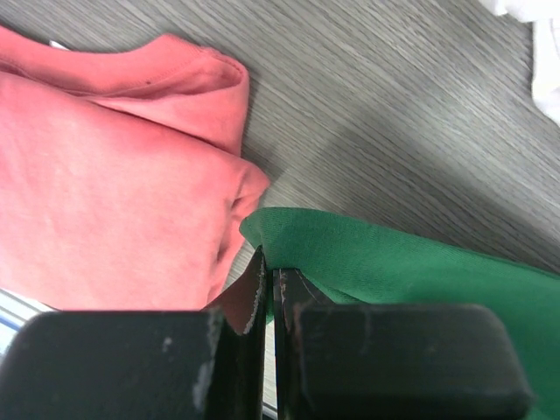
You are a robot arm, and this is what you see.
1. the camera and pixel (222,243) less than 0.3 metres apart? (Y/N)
Y
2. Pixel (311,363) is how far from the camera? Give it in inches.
1.3 inches
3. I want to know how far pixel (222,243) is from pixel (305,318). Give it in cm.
19.9 centimetres
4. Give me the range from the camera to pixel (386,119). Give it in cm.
18.7 centimetres
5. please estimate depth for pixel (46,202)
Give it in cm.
21.5 centimetres
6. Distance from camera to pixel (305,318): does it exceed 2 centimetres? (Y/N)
Y
